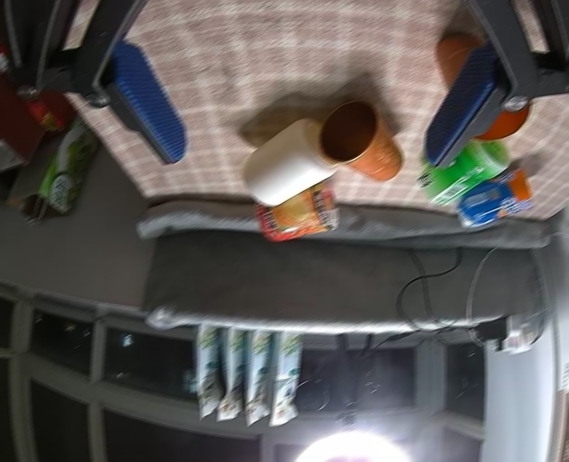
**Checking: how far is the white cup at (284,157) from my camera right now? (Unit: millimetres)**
About 292 millimetres.

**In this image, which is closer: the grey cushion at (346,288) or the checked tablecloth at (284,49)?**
The checked tablecloth.

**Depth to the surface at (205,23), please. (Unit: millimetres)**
About 197 millimetres.

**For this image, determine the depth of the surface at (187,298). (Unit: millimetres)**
About 483 millimetres.

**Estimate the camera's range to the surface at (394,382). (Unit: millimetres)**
About 1105 millimetres.

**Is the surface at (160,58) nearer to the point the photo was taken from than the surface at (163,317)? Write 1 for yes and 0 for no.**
1

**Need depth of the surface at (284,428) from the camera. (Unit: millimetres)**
About 1005 millimetres.

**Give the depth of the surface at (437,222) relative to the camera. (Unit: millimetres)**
About 466 millimetres.

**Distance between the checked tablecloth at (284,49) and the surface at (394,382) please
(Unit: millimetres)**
About 1319 millimetres.

